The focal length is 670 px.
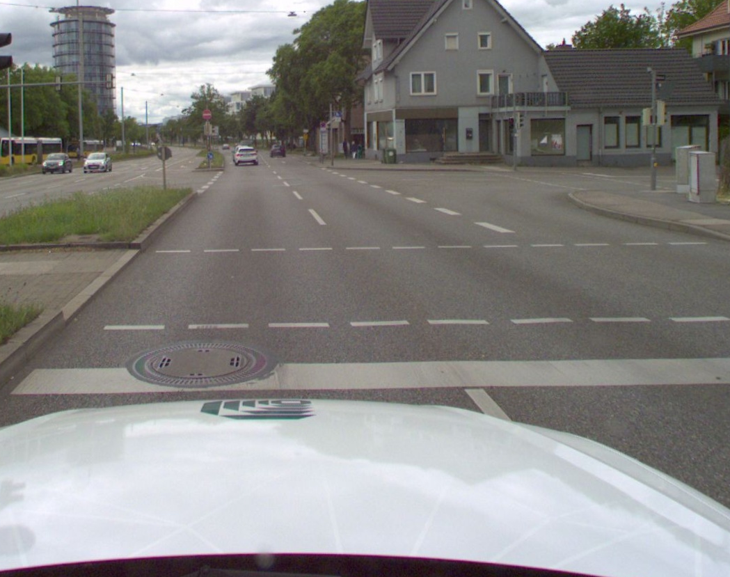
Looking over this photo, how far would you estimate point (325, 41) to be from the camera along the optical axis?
5824 cm

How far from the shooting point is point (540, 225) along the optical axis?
13094 millimetres

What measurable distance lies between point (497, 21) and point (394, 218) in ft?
112

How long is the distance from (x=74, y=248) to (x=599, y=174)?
103ft

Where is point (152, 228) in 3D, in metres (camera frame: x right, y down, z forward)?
(-3.58, -0.94, 10.93)

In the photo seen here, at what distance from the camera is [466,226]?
1286cm

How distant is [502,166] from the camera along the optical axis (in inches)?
1592

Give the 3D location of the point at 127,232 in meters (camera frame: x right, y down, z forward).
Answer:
(-3.62, -0.79, 9.87)

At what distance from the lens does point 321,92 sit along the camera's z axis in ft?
190

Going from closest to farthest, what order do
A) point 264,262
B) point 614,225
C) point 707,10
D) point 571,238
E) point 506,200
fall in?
1. point 264,262
2. point 571,238
3. point 614,225
4. point 506,200
5. point 707,10

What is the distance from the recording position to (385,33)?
4489 cm

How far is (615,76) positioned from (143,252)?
131ft

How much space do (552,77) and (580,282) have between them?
126ft

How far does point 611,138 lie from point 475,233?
33344 millimetres

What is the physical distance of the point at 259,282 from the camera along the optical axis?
7567mm

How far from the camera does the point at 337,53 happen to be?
5748 centimetres

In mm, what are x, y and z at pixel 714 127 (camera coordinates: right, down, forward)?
(20087, -9632, 42770)

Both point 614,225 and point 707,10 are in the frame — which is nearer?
point 614,225

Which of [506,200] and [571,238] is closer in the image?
[571,238]

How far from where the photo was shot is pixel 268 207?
636 inches

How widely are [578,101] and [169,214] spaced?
33.5 metres

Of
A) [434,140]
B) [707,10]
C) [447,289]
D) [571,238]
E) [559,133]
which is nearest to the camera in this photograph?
[447,289]

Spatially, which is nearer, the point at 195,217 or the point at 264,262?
the point at 264,262
